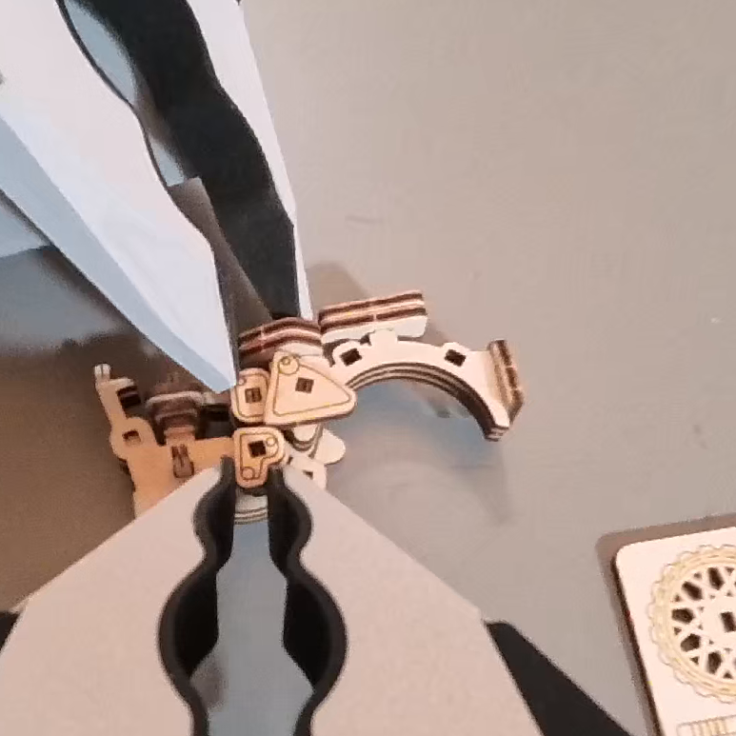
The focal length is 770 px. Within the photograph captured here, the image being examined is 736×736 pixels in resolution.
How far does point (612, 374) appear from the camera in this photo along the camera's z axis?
0.197 meters

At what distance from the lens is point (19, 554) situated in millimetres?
160

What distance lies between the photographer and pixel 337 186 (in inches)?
8.34

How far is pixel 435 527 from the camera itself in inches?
6.90

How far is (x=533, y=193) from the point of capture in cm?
21.7

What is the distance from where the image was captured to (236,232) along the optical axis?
0.167 meters

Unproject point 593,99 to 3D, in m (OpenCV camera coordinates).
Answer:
(0.055, -0.065, 0.232)

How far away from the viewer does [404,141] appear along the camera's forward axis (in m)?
0.220

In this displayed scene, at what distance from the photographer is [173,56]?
0.163 metres

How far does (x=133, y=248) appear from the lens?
13.6cm
